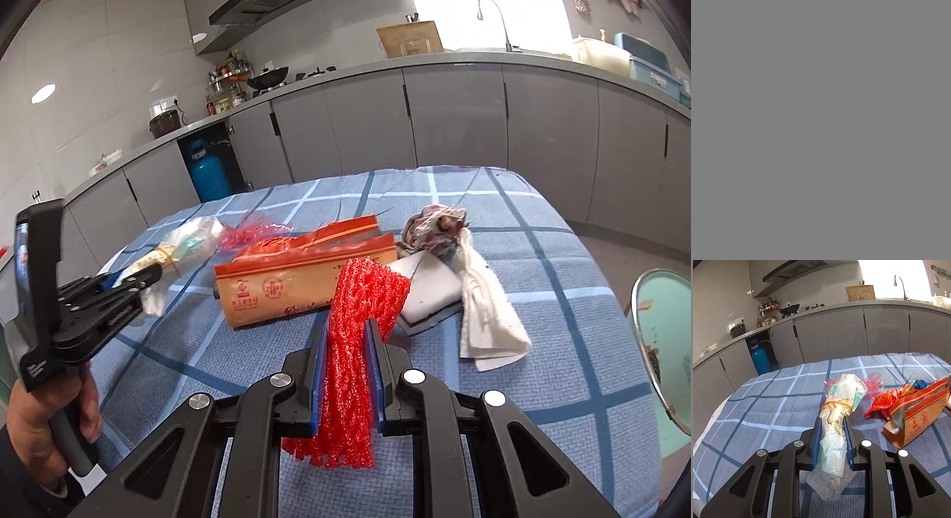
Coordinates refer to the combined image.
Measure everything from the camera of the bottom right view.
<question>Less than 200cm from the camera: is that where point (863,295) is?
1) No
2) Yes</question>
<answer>2</answer>
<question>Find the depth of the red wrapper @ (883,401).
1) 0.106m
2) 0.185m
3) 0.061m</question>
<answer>2</answer>
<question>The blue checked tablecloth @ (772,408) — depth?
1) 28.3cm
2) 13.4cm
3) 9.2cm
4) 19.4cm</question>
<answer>1</answer>
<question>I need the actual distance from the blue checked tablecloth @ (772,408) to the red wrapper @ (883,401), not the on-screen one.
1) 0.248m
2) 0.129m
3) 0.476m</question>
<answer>1</answer>
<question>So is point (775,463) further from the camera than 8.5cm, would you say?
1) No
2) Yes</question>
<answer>1</answer>
